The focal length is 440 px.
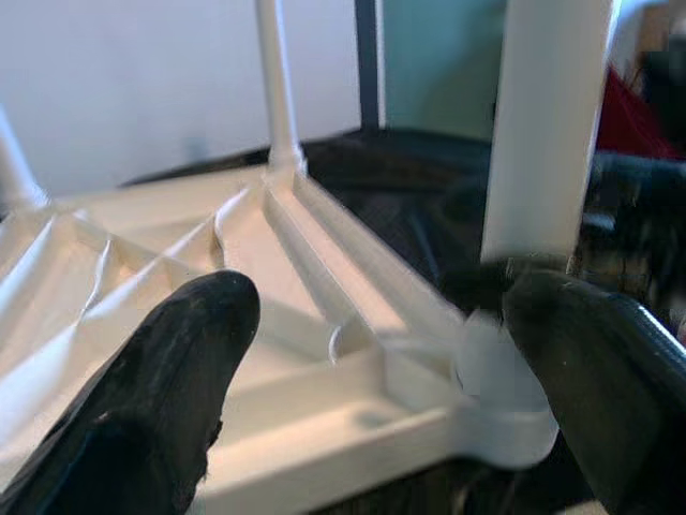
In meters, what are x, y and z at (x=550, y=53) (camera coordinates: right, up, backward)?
(0.064, 0.064, -0.140)

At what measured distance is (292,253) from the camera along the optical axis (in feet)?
1.250

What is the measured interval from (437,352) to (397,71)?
0.820 m

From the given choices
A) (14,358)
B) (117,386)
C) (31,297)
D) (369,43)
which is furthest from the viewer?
(369,43)

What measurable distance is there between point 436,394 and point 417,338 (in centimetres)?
4.0

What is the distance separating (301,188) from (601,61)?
380 millimetres

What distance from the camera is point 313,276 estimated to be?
0.337m

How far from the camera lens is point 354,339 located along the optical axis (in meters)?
0.252

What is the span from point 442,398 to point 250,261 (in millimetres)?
210

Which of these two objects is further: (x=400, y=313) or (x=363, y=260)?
(x=363, y=260)

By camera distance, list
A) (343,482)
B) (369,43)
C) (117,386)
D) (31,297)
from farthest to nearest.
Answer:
(369,43) > (31,297) > (343,482) > (117,386)

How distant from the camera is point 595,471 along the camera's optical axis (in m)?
0.075

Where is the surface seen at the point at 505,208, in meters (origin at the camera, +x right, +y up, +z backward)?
(0.058, 0.017, -0.164)

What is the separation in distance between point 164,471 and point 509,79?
15.0cm

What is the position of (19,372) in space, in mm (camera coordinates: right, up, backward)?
(-165, -59, -219)

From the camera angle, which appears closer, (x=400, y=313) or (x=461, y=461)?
(x=461, y=461)

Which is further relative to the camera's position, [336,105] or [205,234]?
[336,105]

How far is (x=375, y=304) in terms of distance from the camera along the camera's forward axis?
28.3 centimetres

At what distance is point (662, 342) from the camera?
0.217 ft

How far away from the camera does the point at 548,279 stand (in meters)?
0.090

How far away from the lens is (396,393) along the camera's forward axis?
0.754 ft

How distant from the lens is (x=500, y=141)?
159mm

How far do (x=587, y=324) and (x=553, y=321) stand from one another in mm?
10
